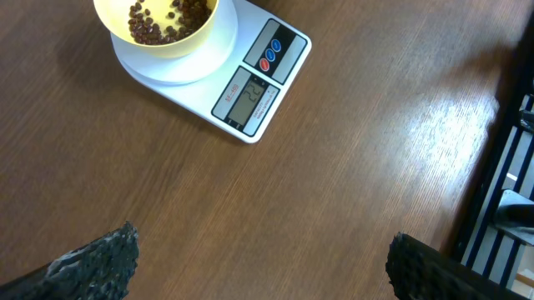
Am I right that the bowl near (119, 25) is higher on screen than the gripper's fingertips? Yes.
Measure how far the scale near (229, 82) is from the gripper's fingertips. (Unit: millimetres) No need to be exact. Roughly 247 millimetres.
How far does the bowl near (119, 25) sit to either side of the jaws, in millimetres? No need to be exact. Something like 151 millimetres left.
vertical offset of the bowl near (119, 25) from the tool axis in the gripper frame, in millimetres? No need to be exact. You'd move 67 millimetres up.
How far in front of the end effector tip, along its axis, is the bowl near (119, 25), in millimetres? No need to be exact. Looks like 232 millimetres.
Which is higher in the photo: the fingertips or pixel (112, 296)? The fingertips are higher in the photo.
